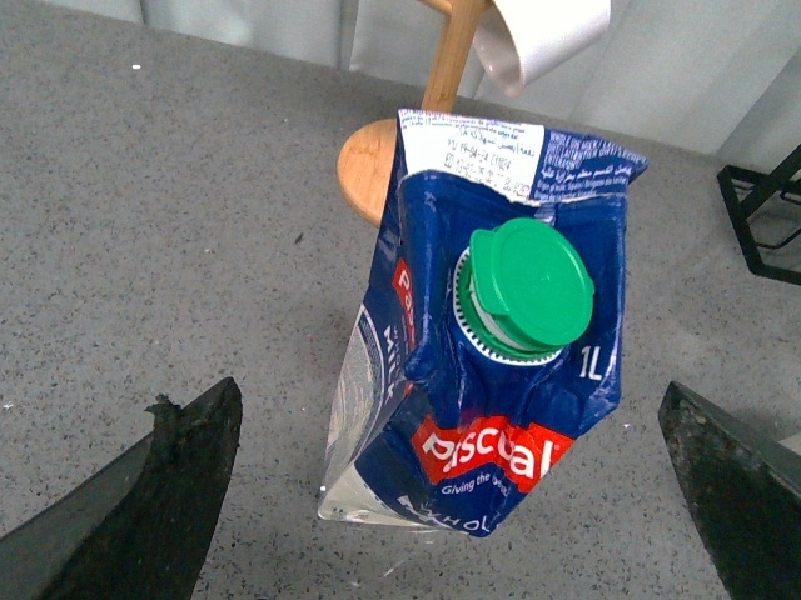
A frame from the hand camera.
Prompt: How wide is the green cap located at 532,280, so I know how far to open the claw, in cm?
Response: roughly 3.1cm

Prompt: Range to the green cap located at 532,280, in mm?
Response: The camera is 109mm from the green cap located at 532,280.

